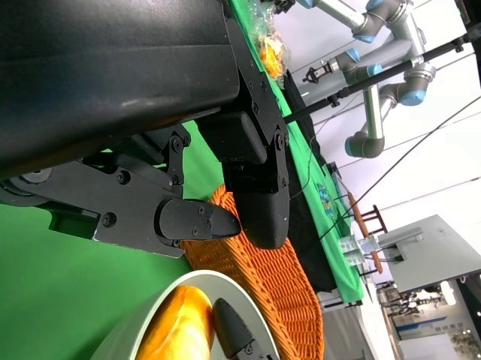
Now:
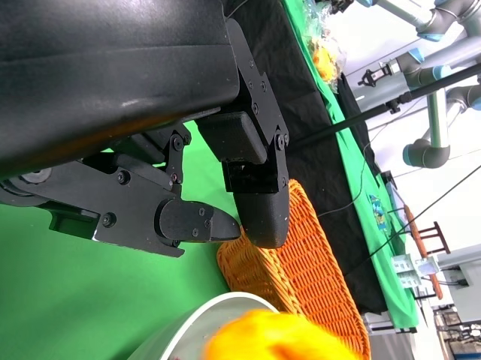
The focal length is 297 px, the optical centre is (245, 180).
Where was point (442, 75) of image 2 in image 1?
[374, 73]
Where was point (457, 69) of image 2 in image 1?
[387, 67]
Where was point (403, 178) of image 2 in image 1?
[346, 168]
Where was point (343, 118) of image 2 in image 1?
[290, 112]
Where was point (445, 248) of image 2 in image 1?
[383, 228]
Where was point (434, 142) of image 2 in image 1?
[370, 134]
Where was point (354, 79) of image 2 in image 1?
[299, 76]
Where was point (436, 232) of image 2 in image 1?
[375, 214]
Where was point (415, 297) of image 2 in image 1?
[360, 274]
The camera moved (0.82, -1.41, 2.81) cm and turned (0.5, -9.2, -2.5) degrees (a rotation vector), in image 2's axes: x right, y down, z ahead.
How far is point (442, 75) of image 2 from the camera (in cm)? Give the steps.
Same point in image 1: (374, 73)
Lens distortion: small
Without the rotation = (374, 73) rotated by (-0.5, 9.2, 2.5) degrees = (440, 74)
Disparity in x = 440 - 442 = -2 px, too small to triangulate
Depth ≈ 114.7 cm
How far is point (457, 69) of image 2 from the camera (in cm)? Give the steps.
Same point in image 1: (387, 67)
Lens distortion: small
Without the rotation = (387, 67) rotated by (-0.5, 9.2, 2.5) degrees = (456, 67)
Disparity in y = 67 - 69 = -2 px, too small to triangulate
Depth ≈ 135.4 cm
